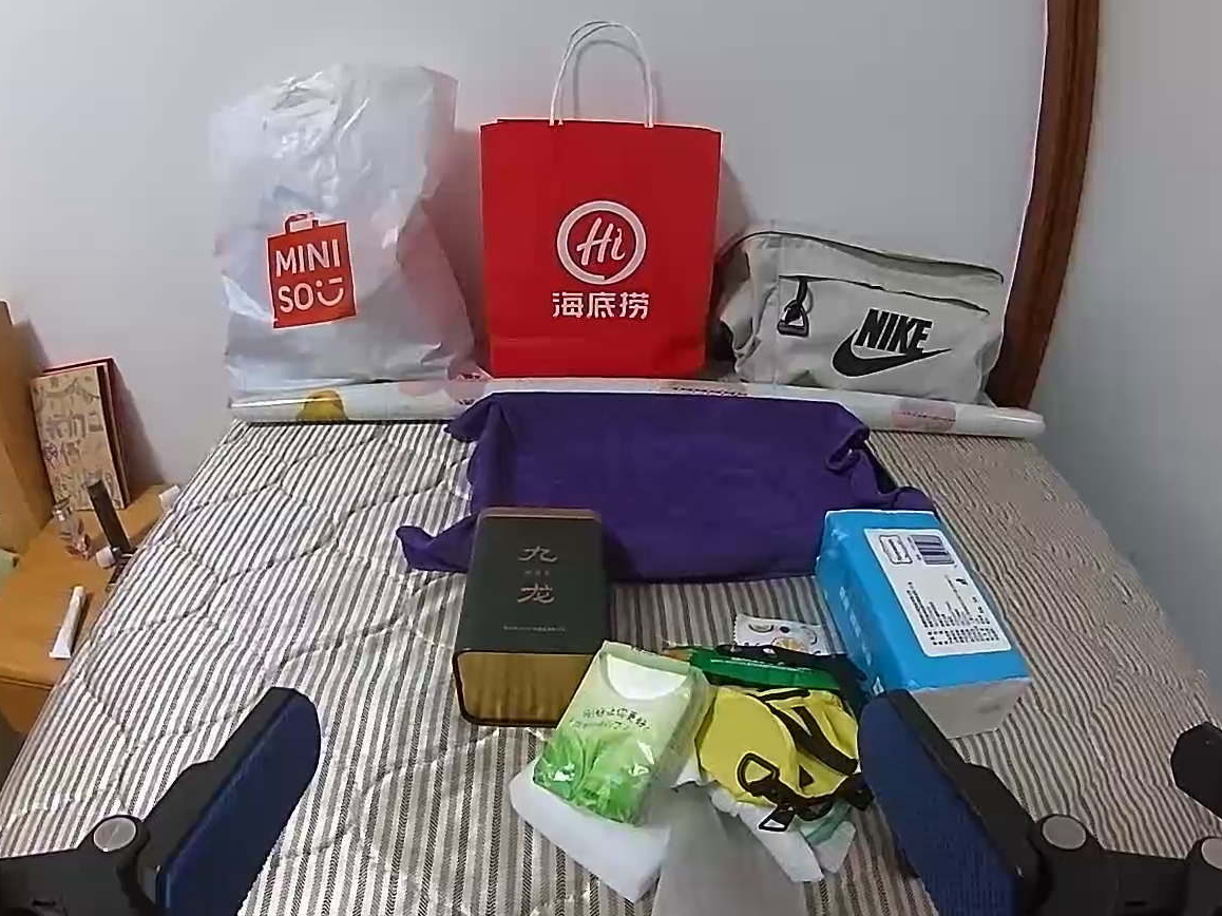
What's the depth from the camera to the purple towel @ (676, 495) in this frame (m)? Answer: 0.518 m
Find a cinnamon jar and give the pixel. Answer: not in frame
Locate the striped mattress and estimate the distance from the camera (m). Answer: (307, 579), 0.428 m
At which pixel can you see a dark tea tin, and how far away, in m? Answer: (534, 611), 0.327 m
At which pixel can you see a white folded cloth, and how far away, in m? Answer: (592, 833), 0.262 m
